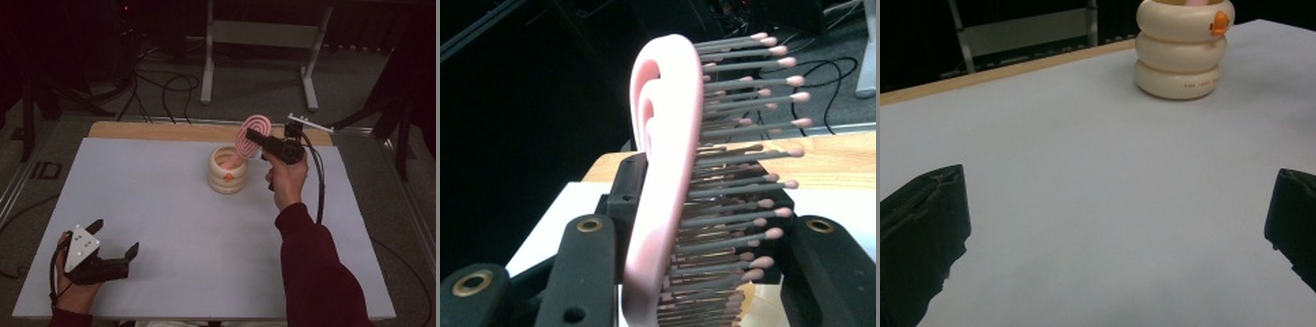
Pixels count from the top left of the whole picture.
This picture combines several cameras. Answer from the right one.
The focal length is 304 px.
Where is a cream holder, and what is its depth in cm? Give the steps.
Position in the image: (1183, 48)
Endpoints: (1136, 50), (1224, 50)
Size in pixels = 1224 - 1136 = 88 px
Real size ~ 9.4 cm
Depth = focal length * real size / size in pixels = 304 * 9.4 / 88 = 32.5 cm
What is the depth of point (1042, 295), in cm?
17.4
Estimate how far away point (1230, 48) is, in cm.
48.7
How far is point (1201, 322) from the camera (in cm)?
16.0
